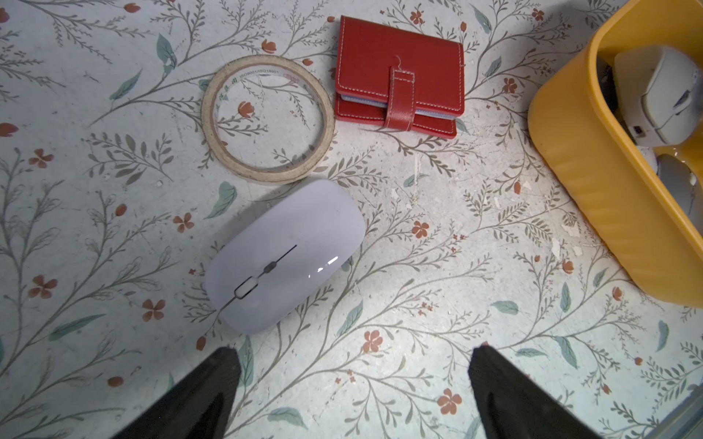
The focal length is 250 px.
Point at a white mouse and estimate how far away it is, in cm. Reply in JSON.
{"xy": [286, 253], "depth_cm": 15.2}
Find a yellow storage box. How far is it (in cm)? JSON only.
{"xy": [597, 162], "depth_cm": 18.6}
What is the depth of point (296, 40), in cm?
19.9
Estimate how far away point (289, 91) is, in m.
0.193
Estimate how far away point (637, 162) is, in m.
0.162
